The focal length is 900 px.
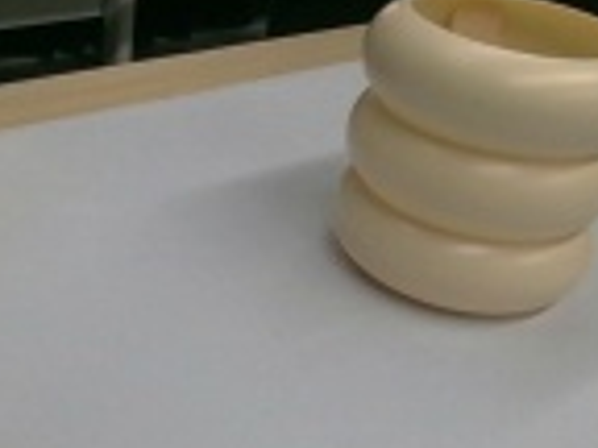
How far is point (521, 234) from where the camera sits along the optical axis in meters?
0.324

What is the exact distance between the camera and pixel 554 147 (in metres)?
0.308

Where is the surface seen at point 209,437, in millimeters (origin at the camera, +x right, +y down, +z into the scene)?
(-27, 65, 266)

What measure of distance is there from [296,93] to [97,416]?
0.292 m

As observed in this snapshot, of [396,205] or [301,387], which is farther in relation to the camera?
[396,205]

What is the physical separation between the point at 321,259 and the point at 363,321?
43mm

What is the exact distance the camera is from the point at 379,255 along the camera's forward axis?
342 millimetres

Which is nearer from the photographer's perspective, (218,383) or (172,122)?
(218,383)

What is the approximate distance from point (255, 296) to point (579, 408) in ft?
0.391

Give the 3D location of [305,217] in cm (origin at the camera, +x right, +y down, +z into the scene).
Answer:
(0.2, -0.2, 39.6)

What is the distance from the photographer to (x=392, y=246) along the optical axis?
1.107ft

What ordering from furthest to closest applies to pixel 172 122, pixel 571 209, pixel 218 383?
pixel 172 122 → pixel 571 209 → pixel 218 383

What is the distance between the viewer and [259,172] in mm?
426

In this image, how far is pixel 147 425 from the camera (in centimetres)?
26.6

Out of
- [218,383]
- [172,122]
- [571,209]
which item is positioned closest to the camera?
[218,383]

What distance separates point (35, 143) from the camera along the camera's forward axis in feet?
1.363

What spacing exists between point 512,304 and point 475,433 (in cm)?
6.5

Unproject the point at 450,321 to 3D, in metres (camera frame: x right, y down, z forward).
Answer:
(0.056, 0.037, 0.343)

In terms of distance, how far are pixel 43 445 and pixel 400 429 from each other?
0.111 metres

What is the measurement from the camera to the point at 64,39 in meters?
2.133

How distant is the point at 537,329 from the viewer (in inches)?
13.71

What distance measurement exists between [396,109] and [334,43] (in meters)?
0.329

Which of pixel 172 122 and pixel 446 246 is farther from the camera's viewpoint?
pixel 172 122
